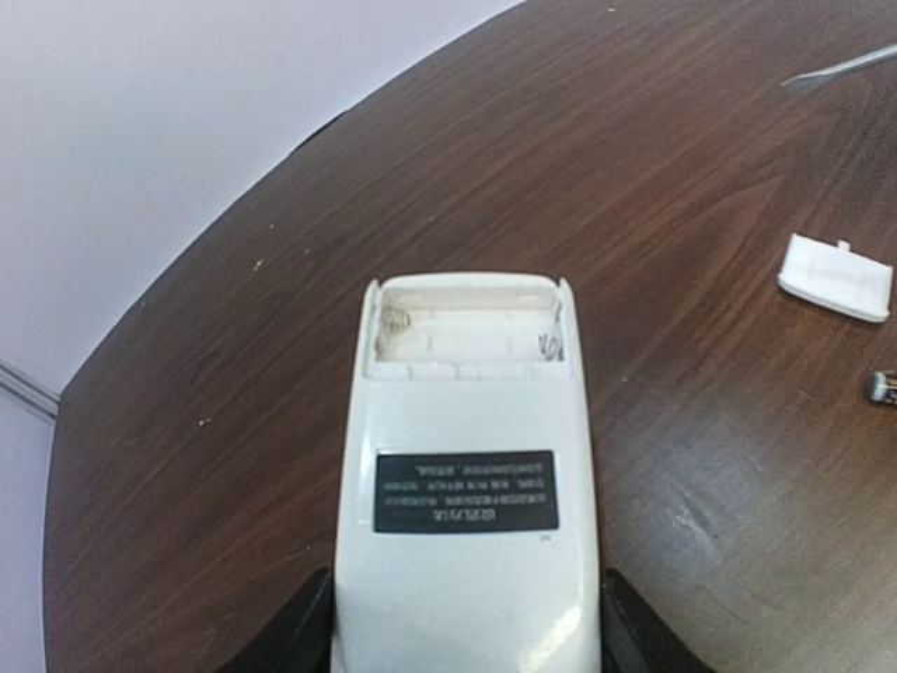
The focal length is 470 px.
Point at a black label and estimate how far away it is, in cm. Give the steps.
Location: (446, 491)
Edge pixels: (376, 495), (556, 490)
Size in the image = √((556 - 376)² + (495 - 490)²) = 180 px
True size ≈ 3.6 cm
Distance = focal length · true size / size in the image = 470 · 3.6 / 180 = 9.4 cm
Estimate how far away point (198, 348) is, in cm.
33.2
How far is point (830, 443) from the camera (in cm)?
12.7
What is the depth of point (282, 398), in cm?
25.6
